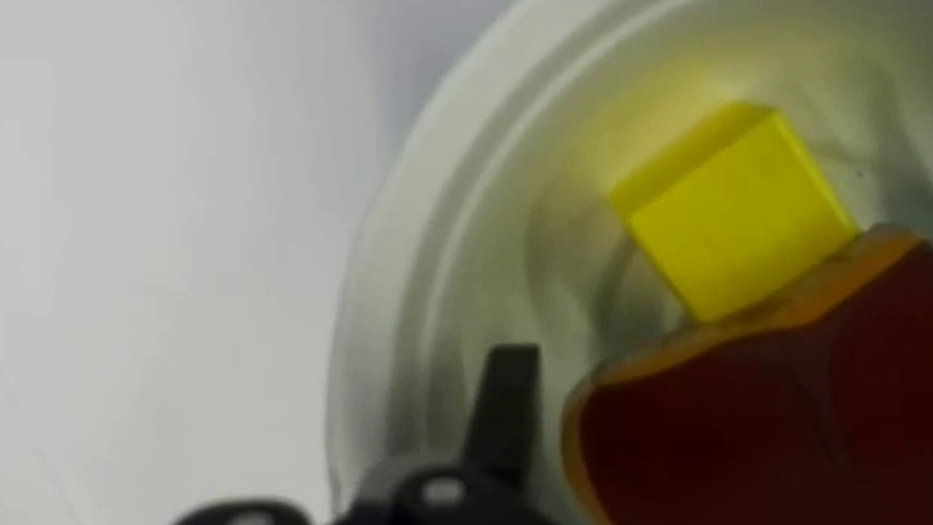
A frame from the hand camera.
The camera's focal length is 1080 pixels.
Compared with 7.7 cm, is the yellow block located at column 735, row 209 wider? No
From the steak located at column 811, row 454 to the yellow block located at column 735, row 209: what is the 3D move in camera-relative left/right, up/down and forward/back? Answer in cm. 1.0 cm left, 3.9 cm up and 1.4 cm forward
